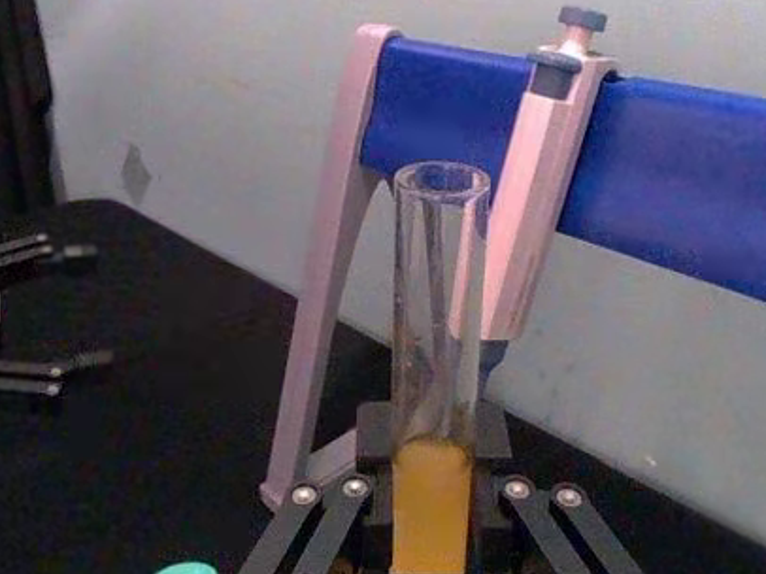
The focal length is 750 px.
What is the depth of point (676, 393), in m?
0.43
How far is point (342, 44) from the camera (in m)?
0.56
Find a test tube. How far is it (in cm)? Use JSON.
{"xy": [419, 499], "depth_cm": 13.9}
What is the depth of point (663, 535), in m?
0.42
